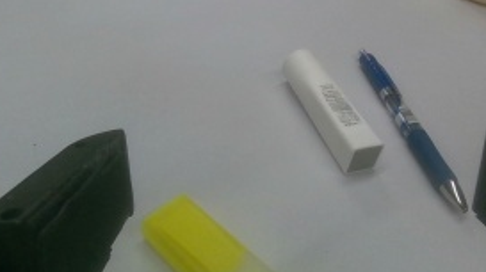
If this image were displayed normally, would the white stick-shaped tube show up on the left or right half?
right
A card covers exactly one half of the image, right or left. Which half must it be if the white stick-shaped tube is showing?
left
